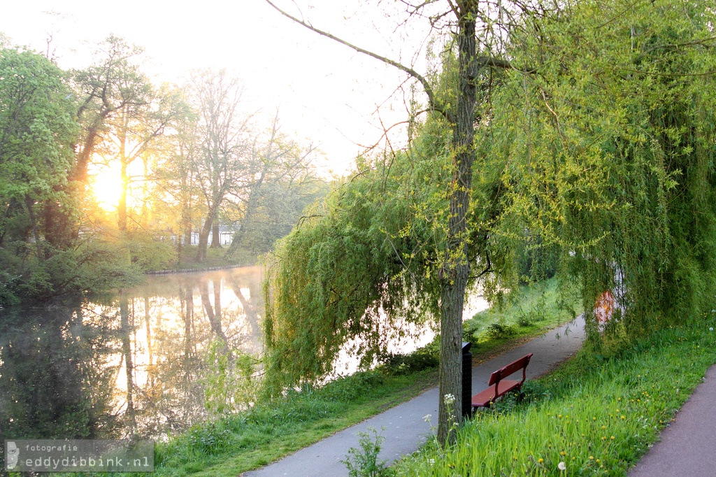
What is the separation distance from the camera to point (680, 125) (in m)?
7.93

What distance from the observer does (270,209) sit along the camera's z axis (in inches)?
1446

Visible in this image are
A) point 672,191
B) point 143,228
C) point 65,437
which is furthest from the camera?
point 143,228

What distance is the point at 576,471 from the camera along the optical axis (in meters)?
3.80

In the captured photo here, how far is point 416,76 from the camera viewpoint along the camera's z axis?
537 centimetres

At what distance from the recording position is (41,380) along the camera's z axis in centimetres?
1438

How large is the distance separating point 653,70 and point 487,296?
21.0 feet

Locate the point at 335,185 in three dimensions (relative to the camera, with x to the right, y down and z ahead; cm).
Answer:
(-43, -101, 985)

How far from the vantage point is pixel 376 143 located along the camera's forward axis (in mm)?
5434

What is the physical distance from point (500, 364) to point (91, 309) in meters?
20.7

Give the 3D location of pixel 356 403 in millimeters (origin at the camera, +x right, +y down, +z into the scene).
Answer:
(-18, 2749, 8617)

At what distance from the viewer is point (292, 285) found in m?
9.77

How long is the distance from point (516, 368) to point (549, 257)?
2.19 metres

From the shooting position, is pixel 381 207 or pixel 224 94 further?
pixel 224 94

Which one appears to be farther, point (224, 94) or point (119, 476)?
point (224, 94)

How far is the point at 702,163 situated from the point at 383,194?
210 inches

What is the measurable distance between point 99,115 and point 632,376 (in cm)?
2873

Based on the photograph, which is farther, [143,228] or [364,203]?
[143,228]

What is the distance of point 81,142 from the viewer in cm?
2712

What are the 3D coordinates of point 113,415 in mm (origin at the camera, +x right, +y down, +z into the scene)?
(-5340, 3873, 11281)

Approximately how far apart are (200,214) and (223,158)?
4754mm

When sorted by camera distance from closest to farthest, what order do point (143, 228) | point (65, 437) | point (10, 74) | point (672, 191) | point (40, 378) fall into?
point (672, 191)
point (65, 437)
point (40, 378)
point (10, 74)
point (143, 228)

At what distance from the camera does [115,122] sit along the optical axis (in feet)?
94.3
